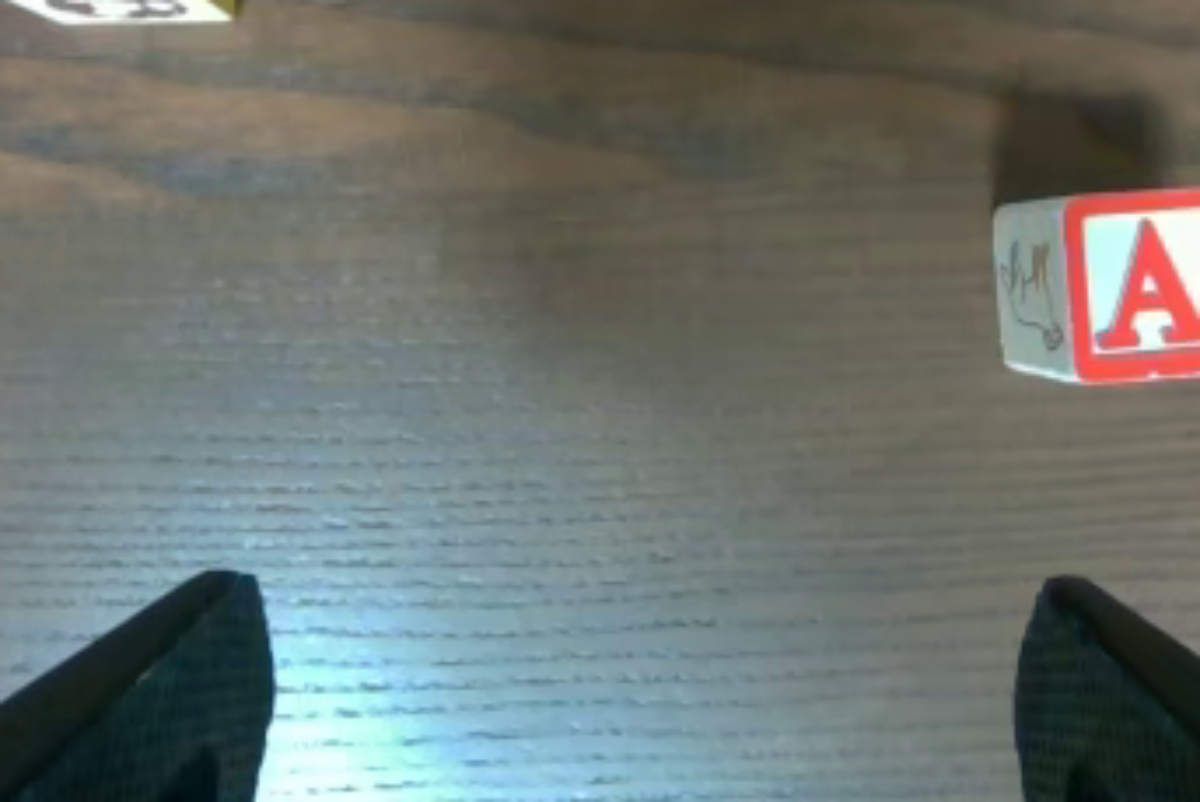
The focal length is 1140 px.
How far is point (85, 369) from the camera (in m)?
0.197
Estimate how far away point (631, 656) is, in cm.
20.2
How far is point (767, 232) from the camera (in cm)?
20.6
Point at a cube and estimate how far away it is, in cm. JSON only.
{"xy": [1121, 264], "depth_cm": 18.0}
